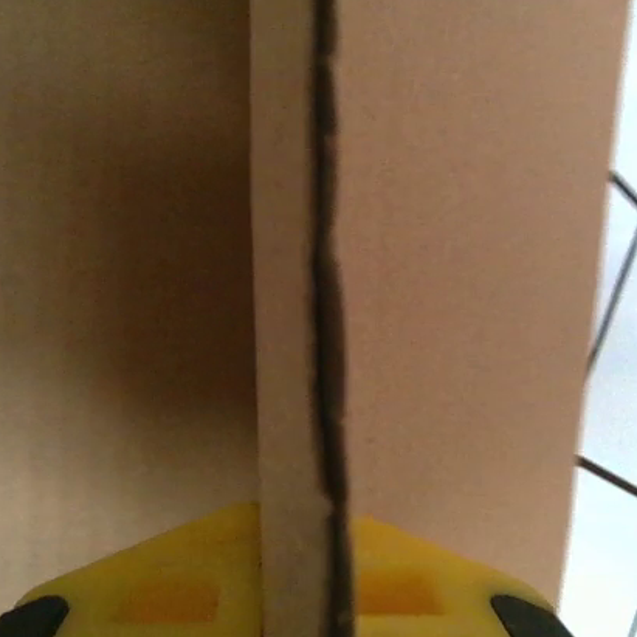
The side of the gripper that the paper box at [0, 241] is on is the left.
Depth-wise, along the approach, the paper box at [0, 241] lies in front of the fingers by 0.050 meters.
